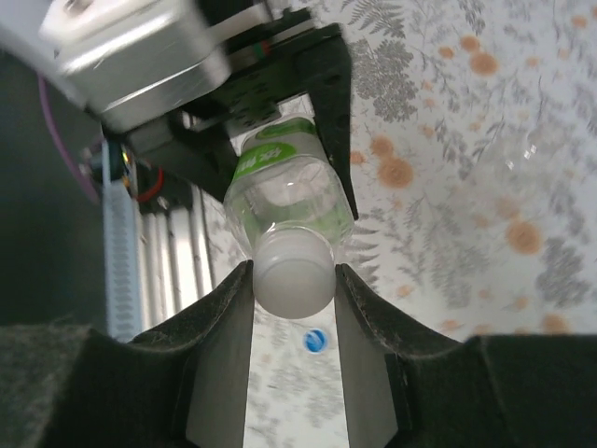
(1) Depth-wise, which is further back, the small blue round plastic cap near column 316, row 341 or pixel column 450, row 409? Reply in plain English.
Solution: That's the small blue round plastic cap near column 316, row 341.
(2) Depth-wise, which is further back, pixel column 256, row 61 or pixel column 91, row 155? Reply in plain English.
Solution: That's pixel column 91, row 155.
(3) Depth-wise, which is further back, pixel column 201, row 219 or pixel column 494, row 17? Reply in plain English.
Solution: That's pixel column 494, row 17.
(4) Depth-wise, which is further back, pixel column 461, row 13 or pixel column 392, row 242? Reply in plain English.
Solution: That's pixel column 461, row 13.
